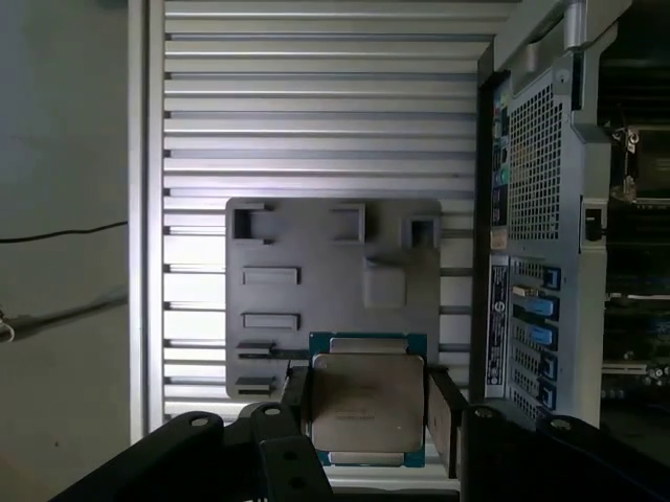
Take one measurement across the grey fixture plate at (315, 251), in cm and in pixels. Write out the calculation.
True span ≈ 21.7 cm
Edge pixels: (226, 298), (439, 298)
Span in the image = 439 − 226 = 213 px
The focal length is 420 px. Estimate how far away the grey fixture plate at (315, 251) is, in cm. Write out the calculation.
Distance = focal length × true span / span in the image = 420 × 21.7 / 213 = 42.8 cm
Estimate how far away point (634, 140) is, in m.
0.392
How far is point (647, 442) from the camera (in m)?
0.350
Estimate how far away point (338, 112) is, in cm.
42.1
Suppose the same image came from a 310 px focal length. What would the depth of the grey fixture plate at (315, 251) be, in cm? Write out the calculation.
Distance = focal length × true span / span in the image = 310 × 21.7 / 213 = 31.6 cm
